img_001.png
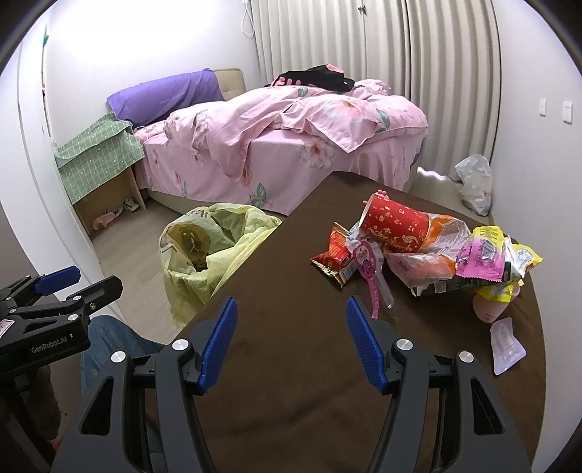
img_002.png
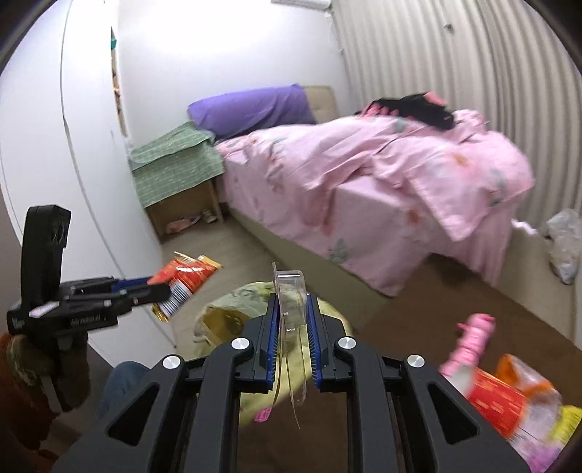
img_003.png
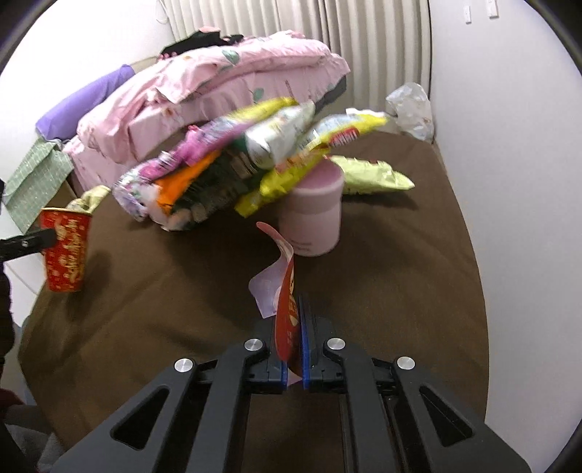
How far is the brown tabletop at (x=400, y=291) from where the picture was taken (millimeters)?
158 millimeters
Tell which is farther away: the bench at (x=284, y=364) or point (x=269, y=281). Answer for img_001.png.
point (x=269, y=281)
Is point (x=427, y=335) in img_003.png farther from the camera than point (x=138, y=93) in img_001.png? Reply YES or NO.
NO
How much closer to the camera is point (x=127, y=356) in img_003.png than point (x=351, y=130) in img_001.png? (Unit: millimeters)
325 millimeters
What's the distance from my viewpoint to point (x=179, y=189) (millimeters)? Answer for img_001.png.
1167 millimeters
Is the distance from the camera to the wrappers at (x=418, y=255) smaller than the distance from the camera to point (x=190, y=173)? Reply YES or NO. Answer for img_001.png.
YES
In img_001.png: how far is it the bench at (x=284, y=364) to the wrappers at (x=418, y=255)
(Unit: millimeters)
193 millimeters
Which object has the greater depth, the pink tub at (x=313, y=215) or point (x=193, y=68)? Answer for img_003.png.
point (x=193, y=68)
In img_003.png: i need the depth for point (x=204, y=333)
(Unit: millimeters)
146 millimeters
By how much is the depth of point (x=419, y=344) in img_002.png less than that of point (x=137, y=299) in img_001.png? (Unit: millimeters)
663 millimeters
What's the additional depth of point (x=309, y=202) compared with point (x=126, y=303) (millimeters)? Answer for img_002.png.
467 millimeters
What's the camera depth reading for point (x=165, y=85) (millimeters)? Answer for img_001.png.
1438 millimeters
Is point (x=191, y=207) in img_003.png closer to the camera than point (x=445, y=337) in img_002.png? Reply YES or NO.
YES
